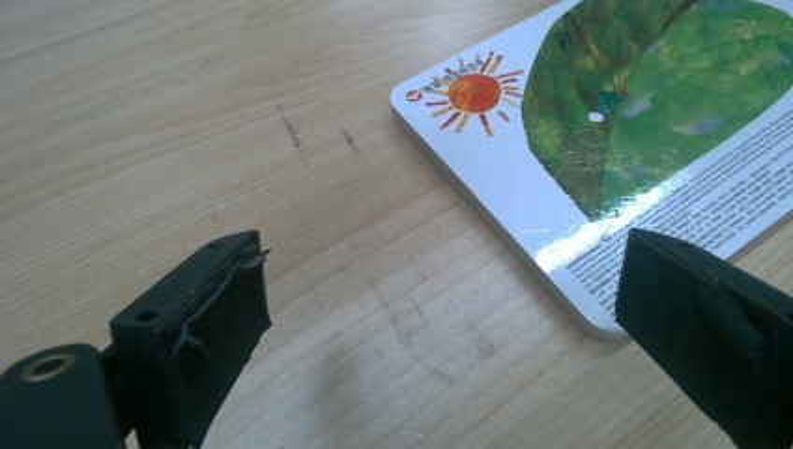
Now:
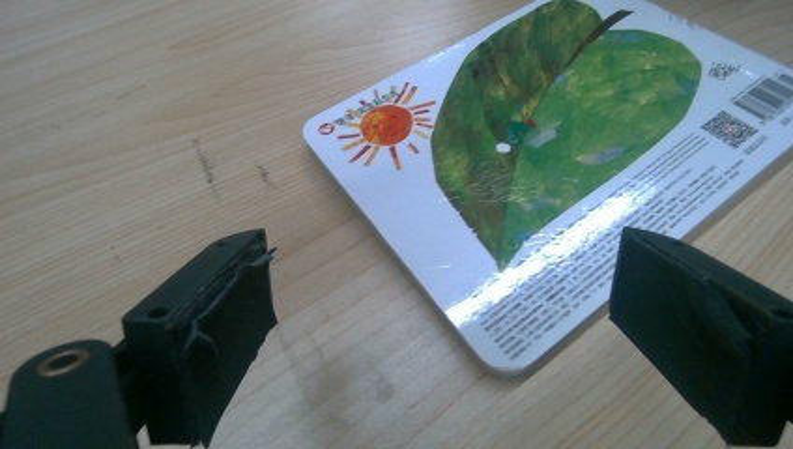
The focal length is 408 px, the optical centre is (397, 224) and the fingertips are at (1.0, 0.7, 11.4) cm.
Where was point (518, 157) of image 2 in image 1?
[612, 126]
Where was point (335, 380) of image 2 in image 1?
[437, 337]
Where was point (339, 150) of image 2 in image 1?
[428, 116]
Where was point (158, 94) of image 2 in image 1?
[238, 62]
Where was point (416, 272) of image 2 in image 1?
[514, 235]
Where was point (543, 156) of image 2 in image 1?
[638, 126]
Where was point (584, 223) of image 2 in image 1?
[685, 193]
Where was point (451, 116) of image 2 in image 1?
[540, 86]
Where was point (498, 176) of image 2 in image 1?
[593, 145]
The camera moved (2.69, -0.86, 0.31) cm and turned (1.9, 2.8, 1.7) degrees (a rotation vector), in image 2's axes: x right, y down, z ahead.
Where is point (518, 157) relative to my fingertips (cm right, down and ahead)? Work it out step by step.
Same point in image 1: (612, 126)
Lens distortion: small
Corrected for the turn = (612, 126) rotated by (-1.9, -2.8, -1.7) degrees = (583, 137)
Parallax in x = 583 - 518 = 65 px
Pixels from centre = 583 - 397 = 186 px
Depth = (focal length * move right - pixels from centre * move ahead) / parallax = (408 * 2.69 - 186 * 0.31) / 65 = (1097.52 - 57.66) / 65 = 1039.86 / 65 = 16.0 cm
Right of the camera = (x - centre x) * depth / focal length = (518 - 397) * 16.0 / 408 = 4.7 cm
Down from the camera = (y - centre y) * depth / focal length = (157 - 224) * 16.0 / 408 = -2.6 cm
From the fingertips = (right, down, depth) - fingertips = (4.7, -2.6, 16.0) - (1.0, 0.7, 11.4) = (3.7, -3.3, 4.6) cm
Is that point where the fingertips would close? no
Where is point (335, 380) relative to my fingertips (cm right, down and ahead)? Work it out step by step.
Same point in image 1: (437, 337)
Lens distortion: small
Corrected for the turn = (437, 337) rotated by (-1.9, -2.8, -1.7) degrees = (421, 350)
Parallax in x = 421 - 335 = 86 px
Pixels from centre = 421 - 397 = 24 px
Depth = (focal length * move right - pixels from centre * move ahead) / parallax = (408 * 2.69 - 24 * 0.31) / 86 = (1097.52 - 7.44) / 86 = 1090.08 / 86 = 12.7 cm
Right of the camera = (x - centre x) * depth / focal length = (335 - 397) * 12.7 / 408 = -1.9 cm
Down from the camera = (y - centre y) * depth / focal length = (380 - 224) * 12.7 / 408 = 4.9 cm
From the fingertips = (right, down, depth) - fingertips = (-1.9, 4.9, 12.7) - (1.0, 0.7, 11.4) = (-2.9, 4.2, 1.3) cm
Is that point where the fingertips would close? no
